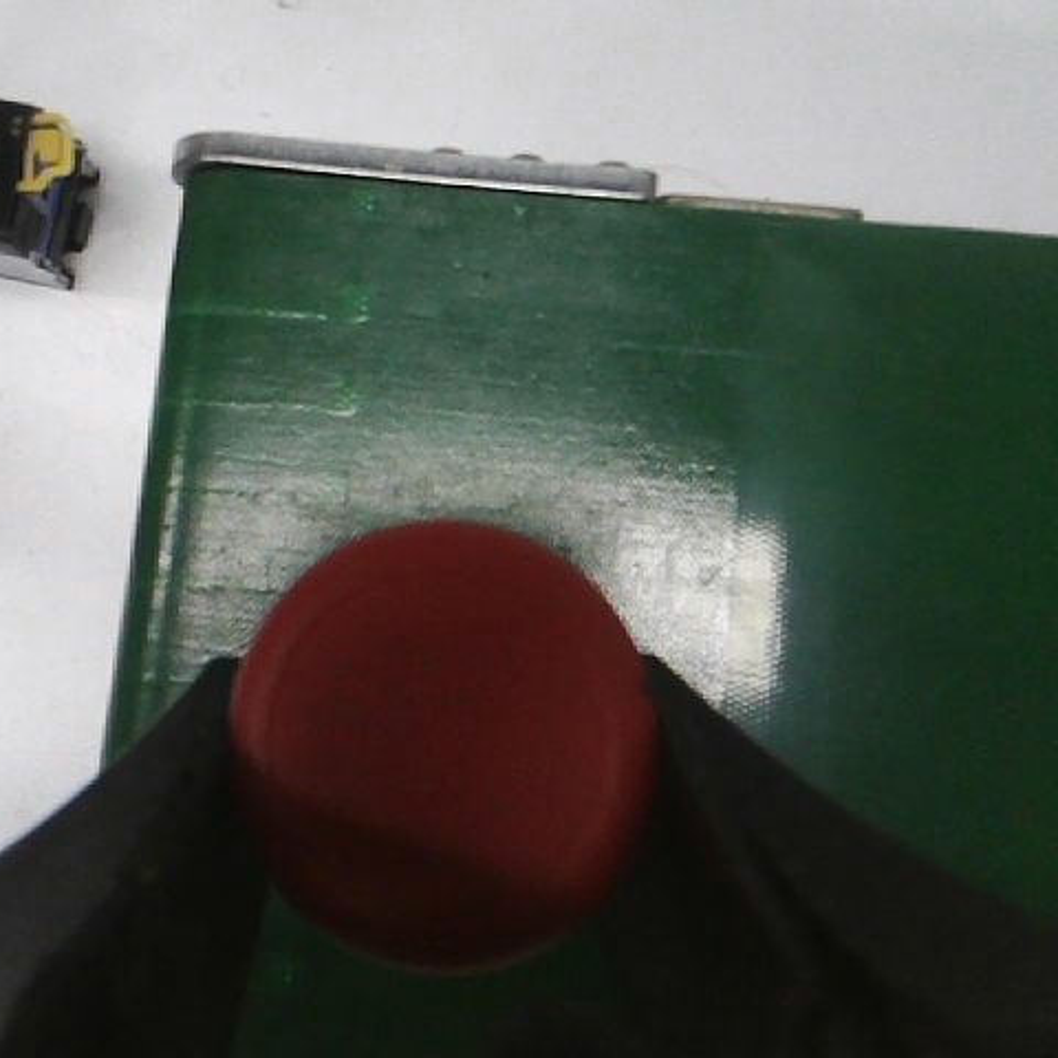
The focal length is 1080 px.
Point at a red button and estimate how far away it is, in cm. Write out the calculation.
Position in the image: (446, 728)
Opposite edges: (391, 530), (499, 962)
Size in pixels = sqrt((499 - 391)^2 + (962 - 530)^2) = 445 px
True size ≈ 4.1 cm
Distance from the camera = focal length * true size / size in pixels = 1080 * 4.1 / 445 = 10.0 cm
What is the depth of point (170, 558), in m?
0.173
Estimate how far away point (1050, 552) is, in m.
0.167
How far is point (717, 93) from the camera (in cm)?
24.7
